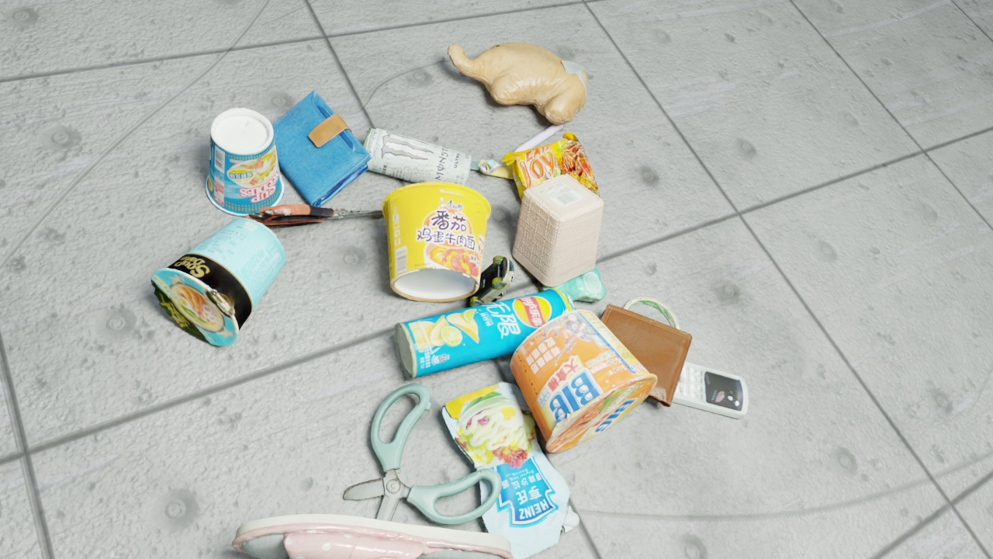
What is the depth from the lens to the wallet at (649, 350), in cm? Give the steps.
Edge pixels: (606, 306), (670, 405)
Real span across the line of sight ~ 15.1 cm
Apparent span = sqrt((670 - 606)**2 + (405 - 306)**2) = 118 px
Focal length ~ 710 px
Distance = focal length * real span / apparent span = 710 * 15.1 / 118 = 90.9 cm
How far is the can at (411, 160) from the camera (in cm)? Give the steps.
Edge pixels: (363, 145), (468, 174)
Real span across the line of sight ~ 15.1 cm
Apparent span = sqrt((468 - 363)**2 + (174 - 145)**2) = 109 px
Distance = focal length * real span / apparent span = 710 * 15.1 / 109 = 98.4 cm
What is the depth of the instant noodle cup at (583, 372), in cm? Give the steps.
Edge pixels: (546, 450), (655, 375)
Real span across the line of sight ~ 15.5 cm
Apparent span = sqrt((655 - 546)**2 + (450 - 375)**2) = 132 px
Distance = focal length * real span / apparent span = 710 * 15.5 / 132 = 83.4 cm
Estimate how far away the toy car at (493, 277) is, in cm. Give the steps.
Edge pixels: (503, 256), (472, 306)
Real span across the line of sight ~ 7.4 cm
Apparent span = sqrt((503 - 472)**2 + (306 - 256)**2) = 59 px
Distance = focal length * real span / apparent span = 710 * 7.4 / 59 = 89.1 cm
